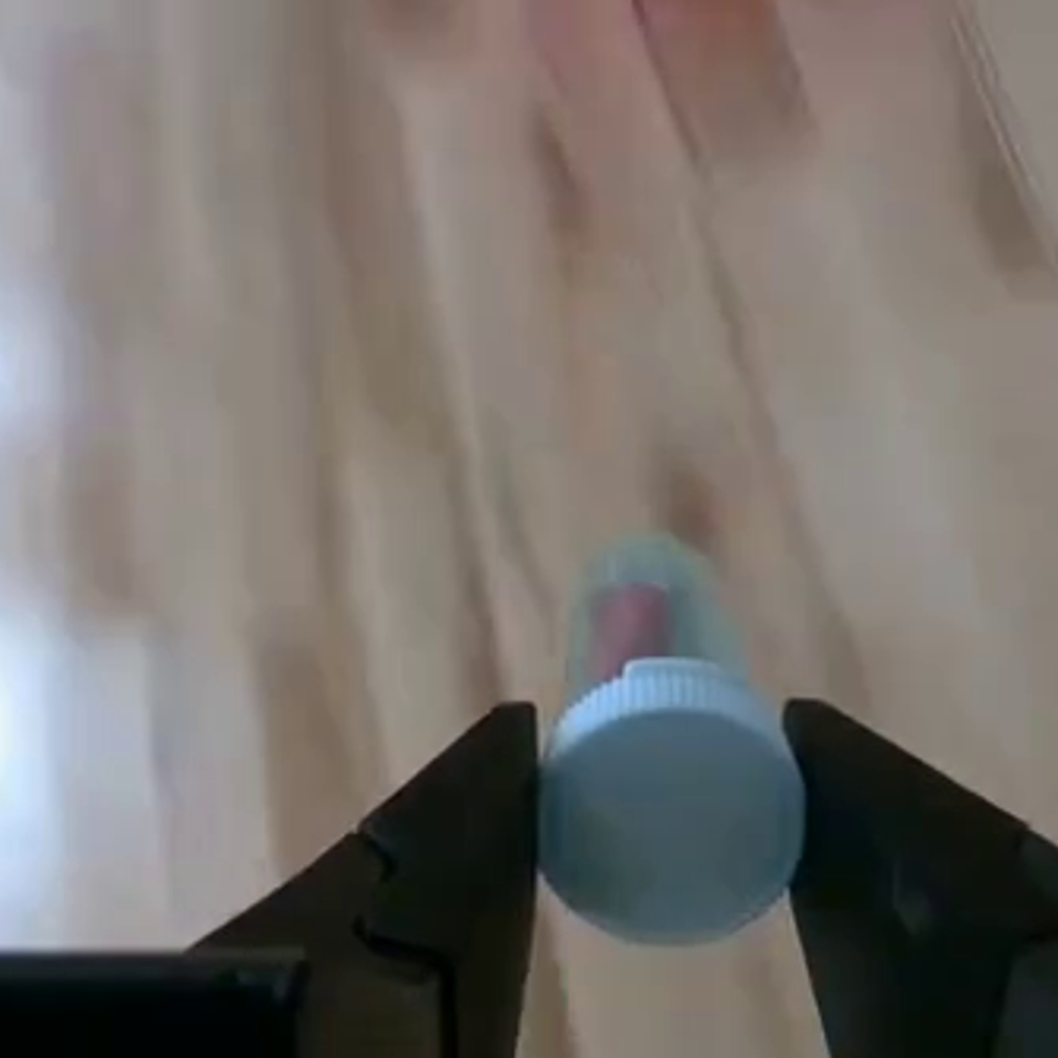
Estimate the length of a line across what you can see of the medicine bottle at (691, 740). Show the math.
Real size ≈ 2.1 cm
Opposite edges: (551, 740), (784, 740)
Size in pixels = 784 − 551 = 233 px
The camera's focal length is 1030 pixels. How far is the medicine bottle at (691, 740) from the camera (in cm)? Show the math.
Depth = focal length × real size ÷ size in pixels = 1030 × 2.1 ÷ 233 = 9.3 cm
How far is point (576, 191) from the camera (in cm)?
33.7
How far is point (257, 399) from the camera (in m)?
0.366
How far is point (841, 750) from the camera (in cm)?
9.2
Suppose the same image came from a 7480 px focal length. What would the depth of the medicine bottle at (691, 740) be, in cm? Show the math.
Depth = focal length × real size ÷ size in pixels = 7480 × 2.1 ÷ 233 = 67.4 cm
